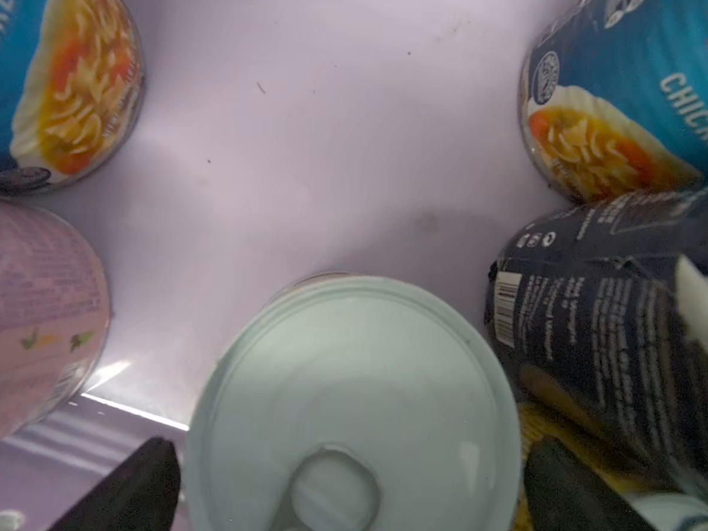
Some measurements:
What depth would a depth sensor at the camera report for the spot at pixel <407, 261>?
It's 15.3cm away.

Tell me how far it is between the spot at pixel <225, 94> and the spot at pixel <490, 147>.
Looks like 10.4cm.

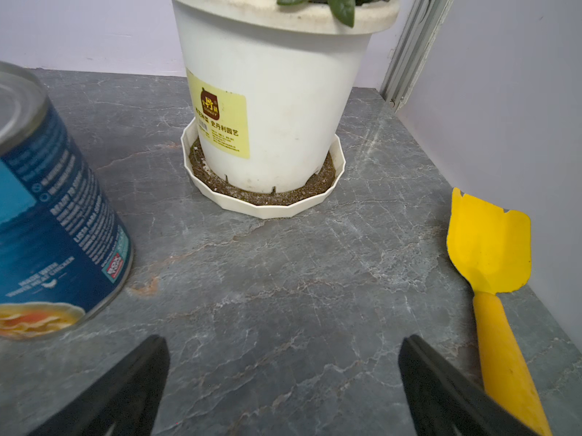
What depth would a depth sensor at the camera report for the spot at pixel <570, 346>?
It's 19.2cm away.

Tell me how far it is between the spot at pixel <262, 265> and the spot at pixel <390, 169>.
Looks like 18.5cm.

